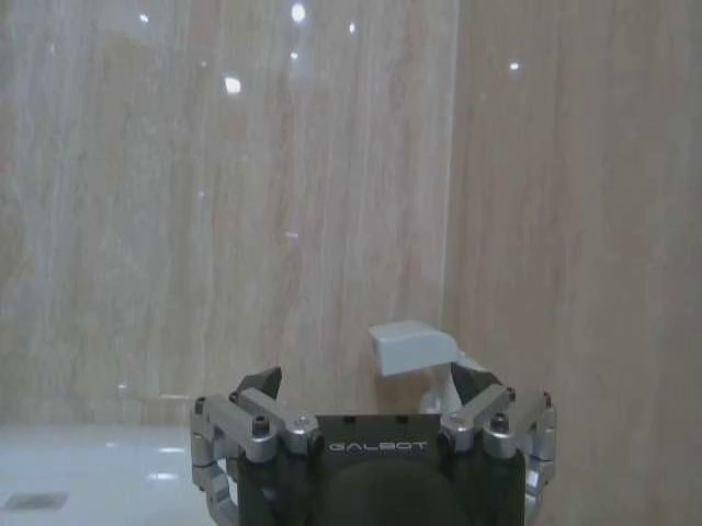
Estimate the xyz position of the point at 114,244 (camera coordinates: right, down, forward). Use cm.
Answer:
(-32.0, -2.8, 47.1)

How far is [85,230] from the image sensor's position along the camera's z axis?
0.466 metres

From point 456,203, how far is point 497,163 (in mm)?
75

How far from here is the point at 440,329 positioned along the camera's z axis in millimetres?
544

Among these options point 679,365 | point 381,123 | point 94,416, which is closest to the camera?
point 679,365

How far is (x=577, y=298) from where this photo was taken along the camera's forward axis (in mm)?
363

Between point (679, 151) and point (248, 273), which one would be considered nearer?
point (679, 151)

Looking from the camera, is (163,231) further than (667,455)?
Yes

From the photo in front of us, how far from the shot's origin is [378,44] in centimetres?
57.4

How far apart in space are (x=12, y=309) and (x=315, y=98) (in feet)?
1.481

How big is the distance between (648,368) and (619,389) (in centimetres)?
3.1

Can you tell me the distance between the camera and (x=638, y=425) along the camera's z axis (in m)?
0.289

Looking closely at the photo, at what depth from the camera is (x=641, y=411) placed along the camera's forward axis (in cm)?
28.8

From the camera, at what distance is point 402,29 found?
1.920 feet

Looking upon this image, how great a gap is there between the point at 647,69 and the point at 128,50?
619 millimetres

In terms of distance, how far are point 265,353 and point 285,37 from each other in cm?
36.3

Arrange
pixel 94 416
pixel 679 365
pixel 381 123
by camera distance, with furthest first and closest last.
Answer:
pixel 381 123 > pixel 94 416 > pixel 679 365

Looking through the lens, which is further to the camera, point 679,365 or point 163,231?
point 163,231

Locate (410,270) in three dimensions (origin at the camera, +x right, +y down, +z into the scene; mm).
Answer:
(89, -3, 546)

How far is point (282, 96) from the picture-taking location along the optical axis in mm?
535

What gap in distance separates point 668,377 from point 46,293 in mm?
664

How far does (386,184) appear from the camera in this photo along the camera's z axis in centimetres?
55.2

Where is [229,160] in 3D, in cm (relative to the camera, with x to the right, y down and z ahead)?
(-17.8, -12.2, 51.1)
